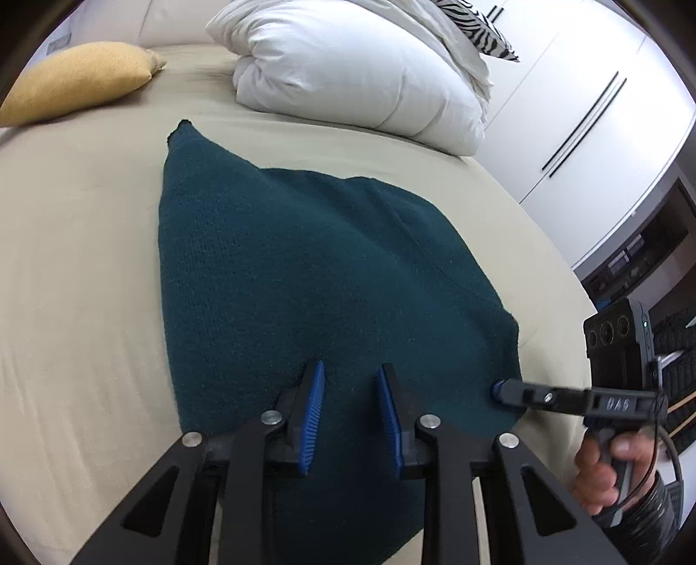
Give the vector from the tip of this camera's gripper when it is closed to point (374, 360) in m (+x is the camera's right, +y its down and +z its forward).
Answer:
(0.014, -0.002, 0.014)

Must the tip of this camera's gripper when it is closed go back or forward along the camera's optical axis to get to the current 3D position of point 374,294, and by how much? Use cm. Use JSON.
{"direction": "forward", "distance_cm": 3.3}

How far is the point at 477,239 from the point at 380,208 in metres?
0.207

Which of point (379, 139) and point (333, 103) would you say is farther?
point (379, 139)

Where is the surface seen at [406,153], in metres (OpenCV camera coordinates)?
(0.100, -0.254, 0.403)

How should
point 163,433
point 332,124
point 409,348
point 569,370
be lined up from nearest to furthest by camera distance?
point 163,433, point 409,348, point 569,370, point 332,124

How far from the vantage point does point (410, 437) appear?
75 mm

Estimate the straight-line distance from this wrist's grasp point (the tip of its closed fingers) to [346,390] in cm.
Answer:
1.1

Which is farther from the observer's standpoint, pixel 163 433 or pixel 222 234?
pixel 222 234

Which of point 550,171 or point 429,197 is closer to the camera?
point 429,197

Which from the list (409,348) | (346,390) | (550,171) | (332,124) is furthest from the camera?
(550,171)

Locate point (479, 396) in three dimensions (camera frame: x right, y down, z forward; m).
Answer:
(0.095, 0.070, 0.170)

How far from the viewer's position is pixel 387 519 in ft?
0.338

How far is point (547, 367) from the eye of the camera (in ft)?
0.843

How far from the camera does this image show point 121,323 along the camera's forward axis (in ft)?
0.328

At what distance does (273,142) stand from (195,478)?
30.8 cm

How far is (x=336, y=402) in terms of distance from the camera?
0.126 metres

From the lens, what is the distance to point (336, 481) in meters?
0.108

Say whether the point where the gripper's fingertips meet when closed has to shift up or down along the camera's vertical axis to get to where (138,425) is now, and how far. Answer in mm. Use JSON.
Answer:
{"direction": "down", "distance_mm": 20}

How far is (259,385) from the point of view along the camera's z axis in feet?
0.373

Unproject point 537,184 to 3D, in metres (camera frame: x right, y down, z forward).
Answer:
(1.042, -0.645, 1.100)

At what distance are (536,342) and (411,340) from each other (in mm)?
224

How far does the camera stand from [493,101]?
1.071m

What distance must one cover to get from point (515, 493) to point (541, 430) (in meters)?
0.233

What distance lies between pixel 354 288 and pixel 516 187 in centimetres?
153.9

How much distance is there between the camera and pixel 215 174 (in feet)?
0.512

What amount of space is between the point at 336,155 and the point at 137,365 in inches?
11.67
